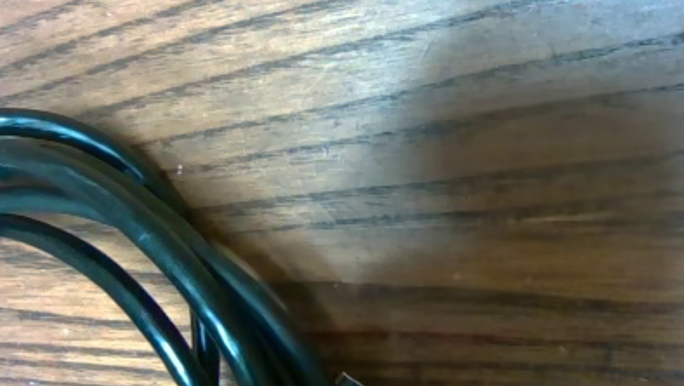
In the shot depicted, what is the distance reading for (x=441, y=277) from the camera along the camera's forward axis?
0.092 m

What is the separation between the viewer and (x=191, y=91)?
10.3 centimetres

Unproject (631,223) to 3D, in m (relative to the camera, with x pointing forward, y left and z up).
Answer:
(0.081, -0.042, -0.004)

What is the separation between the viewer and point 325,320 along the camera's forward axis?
0.100m

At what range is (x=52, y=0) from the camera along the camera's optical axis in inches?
4.36

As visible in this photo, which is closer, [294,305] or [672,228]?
[672,228]

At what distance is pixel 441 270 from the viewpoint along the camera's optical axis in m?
0.091

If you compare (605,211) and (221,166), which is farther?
(221,166)

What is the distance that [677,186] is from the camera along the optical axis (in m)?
0.078

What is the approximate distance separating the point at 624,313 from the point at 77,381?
4.32 inches

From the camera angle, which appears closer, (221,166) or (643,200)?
(643,200)

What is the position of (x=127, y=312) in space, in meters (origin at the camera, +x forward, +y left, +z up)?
(0.108, 0.041, -0.023)

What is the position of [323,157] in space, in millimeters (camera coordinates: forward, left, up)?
(96, 3, 6)

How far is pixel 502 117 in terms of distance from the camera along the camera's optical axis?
0.280ft

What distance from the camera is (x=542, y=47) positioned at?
0.270ft

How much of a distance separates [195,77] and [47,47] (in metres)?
0.035

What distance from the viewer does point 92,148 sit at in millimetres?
105

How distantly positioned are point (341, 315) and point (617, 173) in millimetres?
50

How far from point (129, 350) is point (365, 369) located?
2.01 inches

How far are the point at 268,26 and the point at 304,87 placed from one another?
1.2cm

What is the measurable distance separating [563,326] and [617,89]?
1.43 inches
